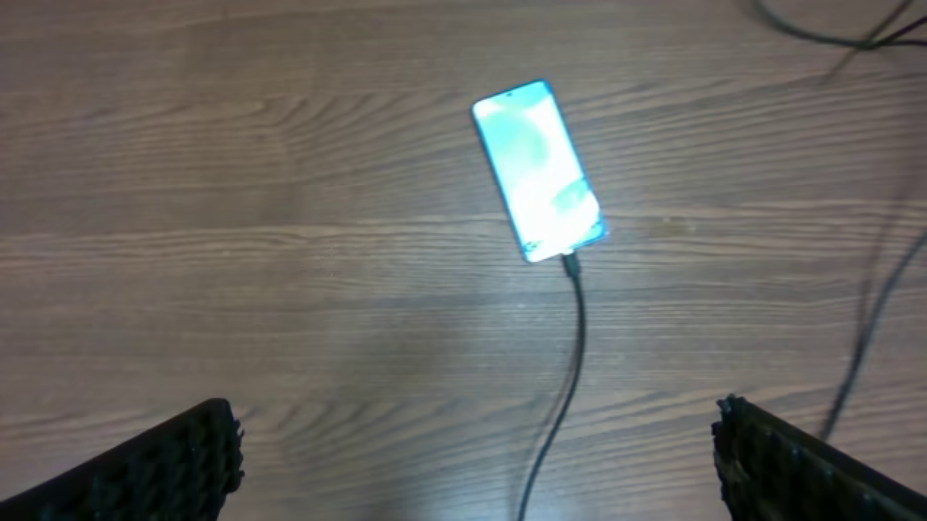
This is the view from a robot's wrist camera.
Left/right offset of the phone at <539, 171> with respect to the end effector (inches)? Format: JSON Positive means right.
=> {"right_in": 3}
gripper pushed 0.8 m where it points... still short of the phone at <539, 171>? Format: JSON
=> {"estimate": false}
